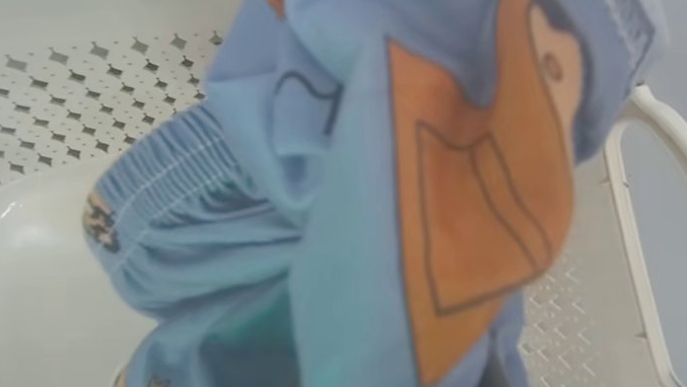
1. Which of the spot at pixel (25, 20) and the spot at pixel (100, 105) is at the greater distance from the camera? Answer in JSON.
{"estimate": "spot at pixel (100, 105)"}
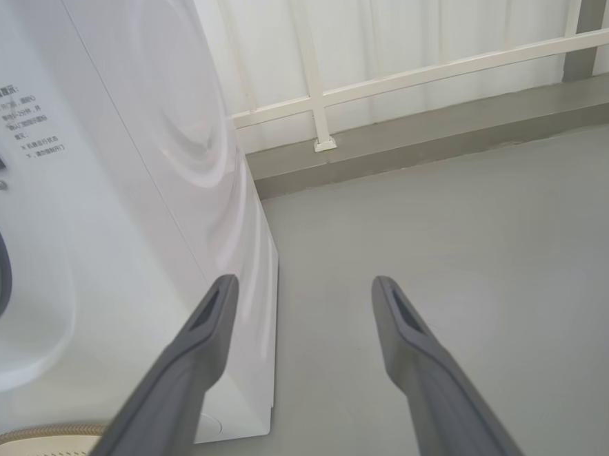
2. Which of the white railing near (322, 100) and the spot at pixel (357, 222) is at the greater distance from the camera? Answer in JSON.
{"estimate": "white railing near (322, 100)"}
